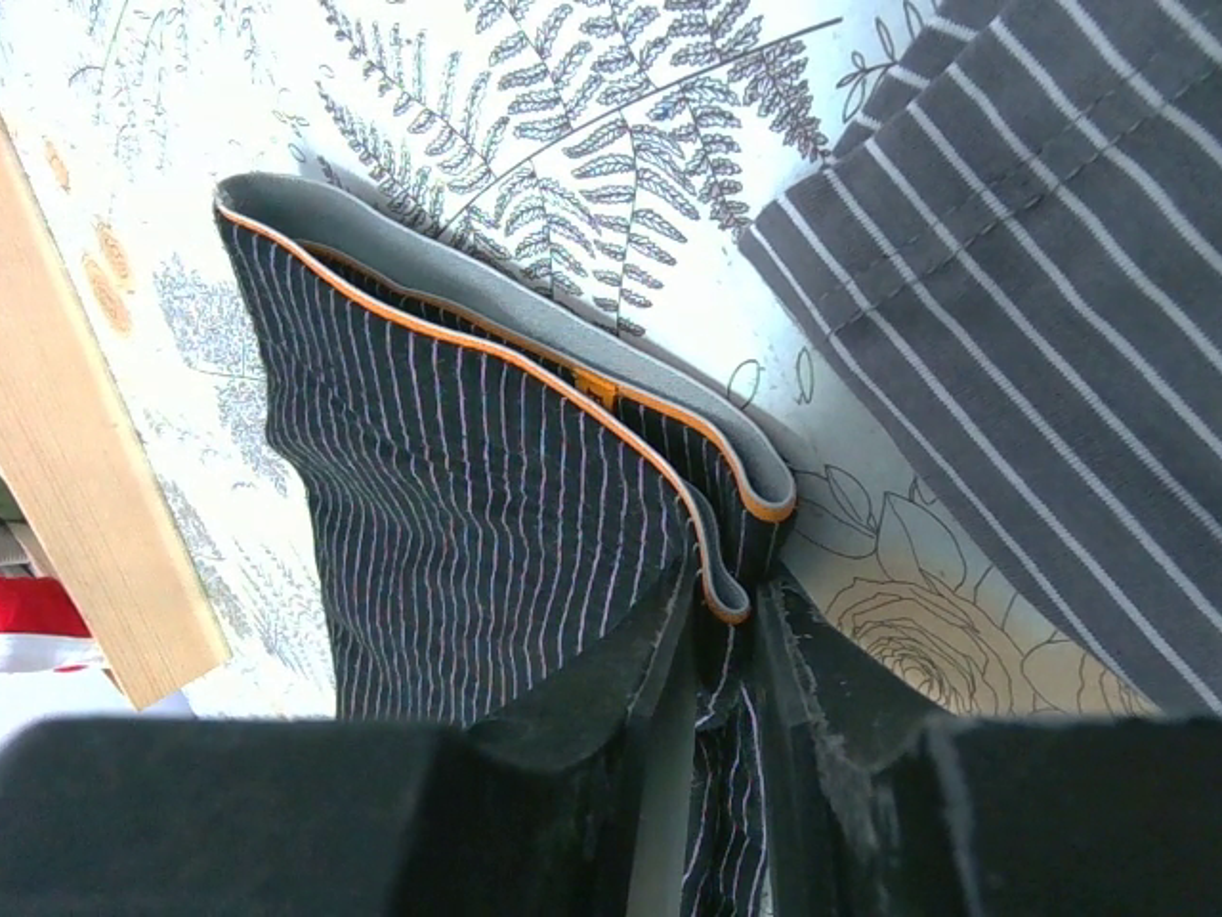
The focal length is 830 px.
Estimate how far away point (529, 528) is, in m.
0.178
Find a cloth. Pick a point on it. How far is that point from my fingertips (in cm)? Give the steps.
Where the fingertips would meet: at (727, 570), depth ≈ 14.9 cm
Cloth: at (12, 619), depth ≈ 39.0 cm
Forward = object depth - fingertip depth = 39.0 - 14.9 = 24.1 cm
Right of the fingertips ≈ -34.3 cm
Down from the fingertips ≈ 5.4 cm
Total distance = √(forward² + right² + down²) = √(24.1² + (-34.3)² + 5.4²) = 42.3 cm
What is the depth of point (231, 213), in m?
0.175
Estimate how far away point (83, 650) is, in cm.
42.4
